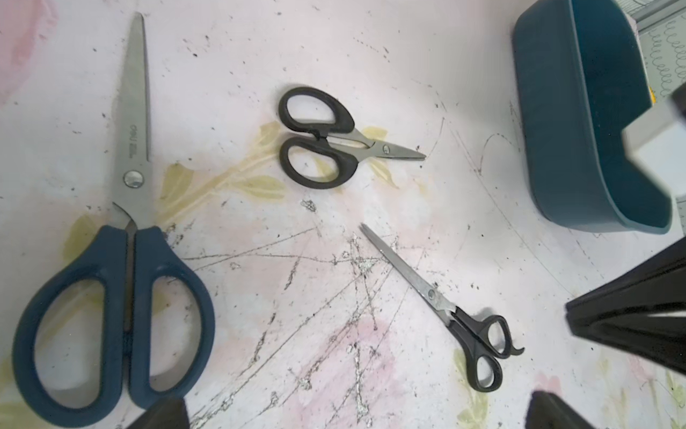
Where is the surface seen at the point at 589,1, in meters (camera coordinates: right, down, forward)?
(0.263, -0.212, 0.371)

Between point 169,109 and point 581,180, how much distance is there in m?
0.306

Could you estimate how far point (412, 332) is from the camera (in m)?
0.234

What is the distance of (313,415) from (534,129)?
0.303 metres

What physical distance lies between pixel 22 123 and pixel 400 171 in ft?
0.655

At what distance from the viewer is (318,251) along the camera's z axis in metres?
0.210

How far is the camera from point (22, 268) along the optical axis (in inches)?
5.63

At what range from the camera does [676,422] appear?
415mm

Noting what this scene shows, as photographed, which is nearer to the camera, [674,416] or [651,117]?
[651,117]

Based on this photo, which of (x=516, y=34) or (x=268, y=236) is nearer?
(x=268, y=236)

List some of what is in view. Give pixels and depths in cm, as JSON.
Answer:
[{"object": "blue-handled scissors", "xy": [129, 233], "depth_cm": 15.9}]

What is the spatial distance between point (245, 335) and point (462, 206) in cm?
18.8

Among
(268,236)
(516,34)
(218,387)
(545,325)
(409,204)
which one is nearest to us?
(218,387)

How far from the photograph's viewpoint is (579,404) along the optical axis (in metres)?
0.319

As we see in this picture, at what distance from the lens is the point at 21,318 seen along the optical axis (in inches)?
5.29

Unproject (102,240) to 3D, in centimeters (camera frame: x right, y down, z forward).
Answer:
(-9.6, 1.0, 15.0)

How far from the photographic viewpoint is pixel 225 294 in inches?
7.06

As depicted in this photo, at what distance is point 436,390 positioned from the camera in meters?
0.236
